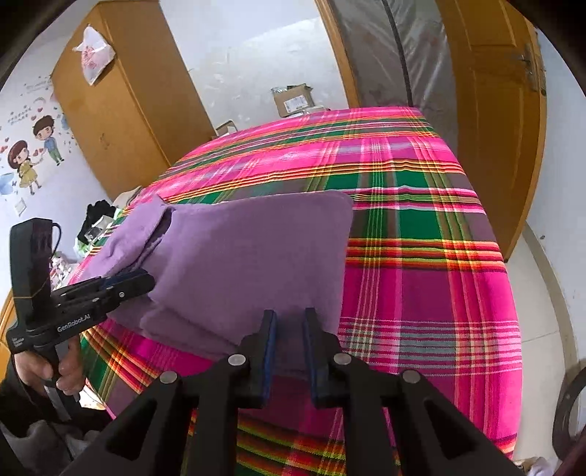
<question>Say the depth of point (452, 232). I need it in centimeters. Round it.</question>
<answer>About 15 cm.</answer>
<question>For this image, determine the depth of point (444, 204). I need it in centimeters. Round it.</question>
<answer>About 17 cm.</answer>
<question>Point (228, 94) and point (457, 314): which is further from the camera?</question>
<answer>Point (228, 94).</answer>
